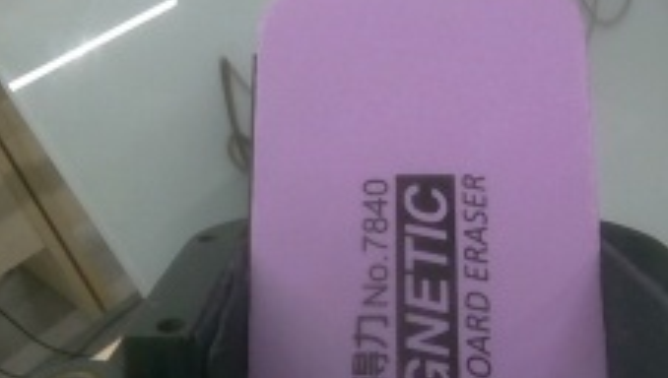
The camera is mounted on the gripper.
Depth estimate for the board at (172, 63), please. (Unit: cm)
14.0 cm.

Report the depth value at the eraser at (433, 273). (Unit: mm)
87 mm.

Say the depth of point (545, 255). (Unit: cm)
8.7 cm.

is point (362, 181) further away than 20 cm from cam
No.

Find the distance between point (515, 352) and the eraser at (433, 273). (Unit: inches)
0.6 in.

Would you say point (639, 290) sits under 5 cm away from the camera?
No.

